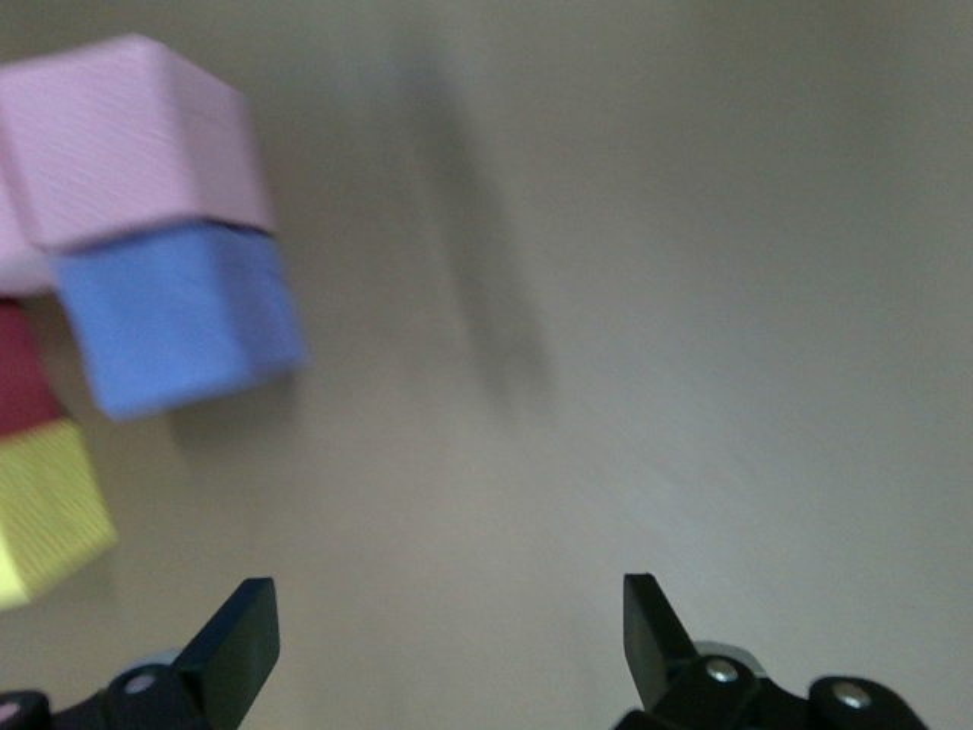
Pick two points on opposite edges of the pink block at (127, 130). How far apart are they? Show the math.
Actual span ≈ 6.2 cm
Opposite edges: (107, 41), (150, 226)
Span in the image = √((150 - 107)² + (226 - 41)²) = 190 px
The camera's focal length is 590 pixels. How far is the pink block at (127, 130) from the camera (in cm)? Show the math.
Depth = focal length × actual span / span in the image = 590 × 6.2 / 190 = 19.3 cm
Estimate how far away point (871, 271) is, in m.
0.256
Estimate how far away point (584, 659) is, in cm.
28.6
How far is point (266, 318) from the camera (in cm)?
24.2
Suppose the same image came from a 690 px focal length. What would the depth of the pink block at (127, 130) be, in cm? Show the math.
Depth = focal length × actual span / span in the image = 690 × 6.2 / 190 = 22.5 cm
